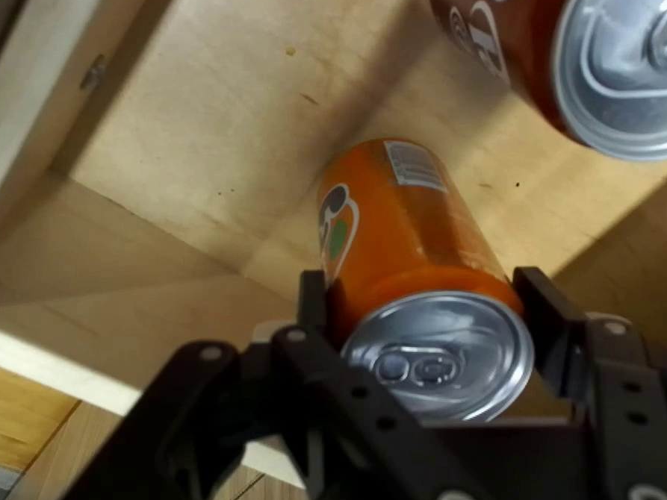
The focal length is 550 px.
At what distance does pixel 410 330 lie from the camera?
143mm

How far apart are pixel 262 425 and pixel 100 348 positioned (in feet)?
0.26

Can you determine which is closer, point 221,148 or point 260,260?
point 221,148

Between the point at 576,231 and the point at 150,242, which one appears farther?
the point at 576,231

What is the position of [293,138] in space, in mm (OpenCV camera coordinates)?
(-16, -46, 224)

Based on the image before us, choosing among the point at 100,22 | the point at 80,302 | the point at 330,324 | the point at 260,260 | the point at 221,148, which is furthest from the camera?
the point at 260,260

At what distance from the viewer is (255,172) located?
23.1 cm

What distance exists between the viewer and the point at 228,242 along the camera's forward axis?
24.9cm

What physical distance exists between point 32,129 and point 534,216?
0.687 feet

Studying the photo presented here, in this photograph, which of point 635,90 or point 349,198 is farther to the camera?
point 349,198

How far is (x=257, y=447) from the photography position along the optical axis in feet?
0.62

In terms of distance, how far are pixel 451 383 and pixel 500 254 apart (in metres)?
0.13

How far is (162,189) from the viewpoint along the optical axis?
0.23 m

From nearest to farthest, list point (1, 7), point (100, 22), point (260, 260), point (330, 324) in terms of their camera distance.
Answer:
point (1, 7) < point (100, 22) < point (330, 324) < point (260, 260)

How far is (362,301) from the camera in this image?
142 millimetres

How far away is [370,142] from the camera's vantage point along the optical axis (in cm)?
21.6

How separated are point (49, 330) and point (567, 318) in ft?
0.48

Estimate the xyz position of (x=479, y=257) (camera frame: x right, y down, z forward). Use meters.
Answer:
(0.040, 0.002, 0.152)

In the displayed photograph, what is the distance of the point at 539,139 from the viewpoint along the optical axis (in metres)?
0.23

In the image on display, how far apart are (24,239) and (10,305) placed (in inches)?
1.24

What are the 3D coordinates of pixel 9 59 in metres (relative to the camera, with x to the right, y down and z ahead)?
(-0.067, -0.040, 0.111)

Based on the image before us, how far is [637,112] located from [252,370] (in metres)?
0.10

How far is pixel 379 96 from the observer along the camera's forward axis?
21.7 centimetres
